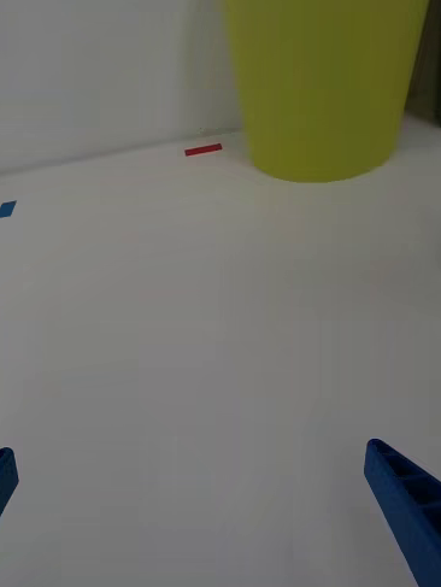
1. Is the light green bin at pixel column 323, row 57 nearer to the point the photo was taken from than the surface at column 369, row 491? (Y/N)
N.
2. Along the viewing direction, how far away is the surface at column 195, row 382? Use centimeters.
31.7 cm.
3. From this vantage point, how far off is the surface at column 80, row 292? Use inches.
16.1 in.
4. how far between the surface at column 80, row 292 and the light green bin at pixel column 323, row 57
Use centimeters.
28.8 cm.
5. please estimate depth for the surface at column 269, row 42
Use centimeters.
41.8 cm.
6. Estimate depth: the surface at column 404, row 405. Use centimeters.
28.3 cm.
